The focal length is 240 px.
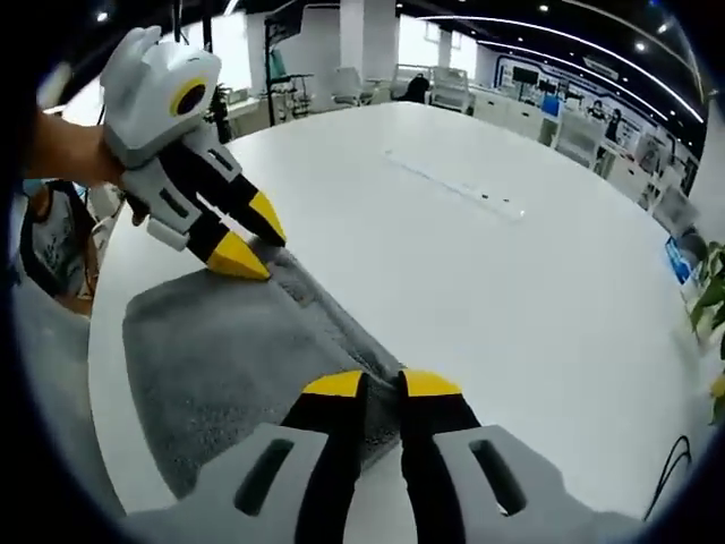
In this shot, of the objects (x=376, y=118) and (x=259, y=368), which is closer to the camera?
(x=259, y=368)

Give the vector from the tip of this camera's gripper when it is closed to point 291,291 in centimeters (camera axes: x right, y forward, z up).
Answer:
(-7.0, 3.5, 3.6)

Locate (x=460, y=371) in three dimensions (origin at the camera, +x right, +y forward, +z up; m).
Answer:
(0.060, 0.148, -0.074)

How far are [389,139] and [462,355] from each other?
463mm

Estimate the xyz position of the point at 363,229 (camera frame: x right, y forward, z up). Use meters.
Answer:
(-0.013, 0.253, 0.038)

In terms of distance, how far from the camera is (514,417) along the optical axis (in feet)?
0.390

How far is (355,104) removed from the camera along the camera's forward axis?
2.701 metres

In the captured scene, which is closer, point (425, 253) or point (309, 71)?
point (425, 253)

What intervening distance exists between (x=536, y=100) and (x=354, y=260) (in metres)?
6.276

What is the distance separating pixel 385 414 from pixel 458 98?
292.2 centimetres

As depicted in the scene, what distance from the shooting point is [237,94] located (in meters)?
1.998

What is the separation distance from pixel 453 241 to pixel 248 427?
0.239 m

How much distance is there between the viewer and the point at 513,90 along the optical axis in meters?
3.731

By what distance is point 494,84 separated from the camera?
4.602 meters

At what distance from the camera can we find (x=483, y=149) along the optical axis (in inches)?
18.35

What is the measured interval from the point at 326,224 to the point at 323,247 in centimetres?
3.7

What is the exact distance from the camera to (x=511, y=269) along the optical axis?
21.3 centimetres

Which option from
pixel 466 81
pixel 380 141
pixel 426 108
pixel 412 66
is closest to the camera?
pixel 380 141

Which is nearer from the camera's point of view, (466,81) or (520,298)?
(520,298)

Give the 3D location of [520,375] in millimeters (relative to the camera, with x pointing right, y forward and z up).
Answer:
(108, 140, -82)

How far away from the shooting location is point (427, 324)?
0.175 metres

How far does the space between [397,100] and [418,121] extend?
2.319m

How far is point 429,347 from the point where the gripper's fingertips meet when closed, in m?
0.045

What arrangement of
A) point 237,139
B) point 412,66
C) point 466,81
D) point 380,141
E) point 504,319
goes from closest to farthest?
point 504,319 < point 380,141 < point 237,139 < point 466,81 < point 412,66

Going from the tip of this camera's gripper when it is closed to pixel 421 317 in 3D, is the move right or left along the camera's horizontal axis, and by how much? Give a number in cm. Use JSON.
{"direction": "right", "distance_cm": 2.5}

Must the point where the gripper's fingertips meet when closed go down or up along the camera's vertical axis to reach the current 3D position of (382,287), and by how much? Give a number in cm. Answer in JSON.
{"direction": "up", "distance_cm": 3.7}

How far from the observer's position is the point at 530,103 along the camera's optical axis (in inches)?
148.81
